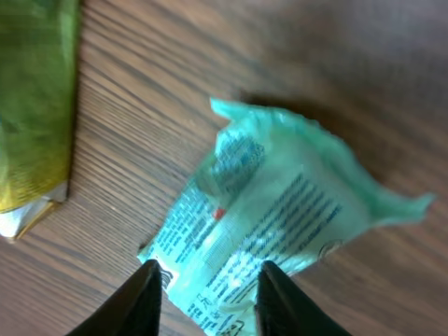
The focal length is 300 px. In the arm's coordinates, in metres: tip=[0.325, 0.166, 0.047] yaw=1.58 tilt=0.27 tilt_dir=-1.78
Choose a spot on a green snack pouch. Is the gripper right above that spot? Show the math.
Green snack pouch: at (282, 199)
Spot straight below the gripper: (222, 239)
Offset right in the picture ≈ 0.020 m
Offset up in the picture ≈ 0.019 m
Picture right, in the arm's axes = (cos(yaw), sin(yaw)) = (cos(1.58), sin(1.58)) = (-0.009, 1.000)
Picture up, in the arm's axes = (-sin(yaw), cos(yaw)) = (-1.000, -0.009)
Move = offset right * picture right + offset up * picture up = 0.020 * (-0.009, 1.000) + 0.019 * (-1.000, -0.009) = (-0.019, 0.020) m
Target = tip + move = (0.325, 0.166) + (-0.019, 0.020) = (0.306, 0.186) m
Distance to move = sqrt((-0.019)^2 + 0.020^2) = 0.028 m
Lined up (within 0.02 m)? 0.028 >= 0.02, so no
